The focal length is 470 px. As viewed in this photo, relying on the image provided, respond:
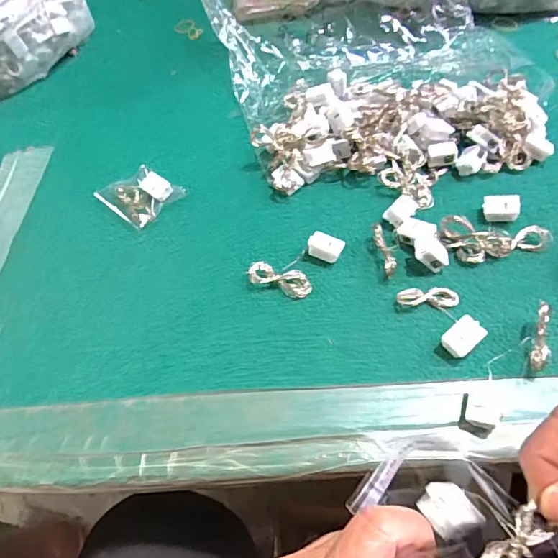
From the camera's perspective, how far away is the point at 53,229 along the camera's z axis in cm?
43.6

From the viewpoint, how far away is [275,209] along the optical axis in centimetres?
43.4

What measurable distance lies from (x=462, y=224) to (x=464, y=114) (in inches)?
5.37

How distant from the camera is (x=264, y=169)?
465 mm

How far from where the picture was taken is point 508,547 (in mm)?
179

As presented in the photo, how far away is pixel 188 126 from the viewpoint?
0.519 meters

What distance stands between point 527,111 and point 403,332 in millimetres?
258

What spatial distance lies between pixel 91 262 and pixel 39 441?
15.5cm

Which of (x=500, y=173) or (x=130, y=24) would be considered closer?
(x=500, y=173)

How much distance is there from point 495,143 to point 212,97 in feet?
1.024

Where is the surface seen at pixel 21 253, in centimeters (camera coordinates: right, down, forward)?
(-23.4, -2.3, 42.4)

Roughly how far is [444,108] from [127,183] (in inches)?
12.65

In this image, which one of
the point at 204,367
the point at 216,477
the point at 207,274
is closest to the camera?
the point at 216,477

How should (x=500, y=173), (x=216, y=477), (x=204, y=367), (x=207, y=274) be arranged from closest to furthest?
(x=216, y=477) < (x=204, y=367) < (x=207, y=274) < (x=500, y=173)

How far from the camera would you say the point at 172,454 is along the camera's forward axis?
316mm

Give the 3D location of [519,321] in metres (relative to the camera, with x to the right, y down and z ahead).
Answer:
(0.181, 0.032, 0.350)

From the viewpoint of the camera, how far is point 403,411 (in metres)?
0.317

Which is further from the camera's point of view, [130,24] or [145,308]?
[130,24]

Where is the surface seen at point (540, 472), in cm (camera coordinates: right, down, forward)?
(10.4, 7.7, 18.6)

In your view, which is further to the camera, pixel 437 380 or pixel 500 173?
pixel 500 173

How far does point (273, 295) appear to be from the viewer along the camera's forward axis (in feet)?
1.240

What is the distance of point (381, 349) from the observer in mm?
347

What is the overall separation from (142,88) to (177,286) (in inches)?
12.29
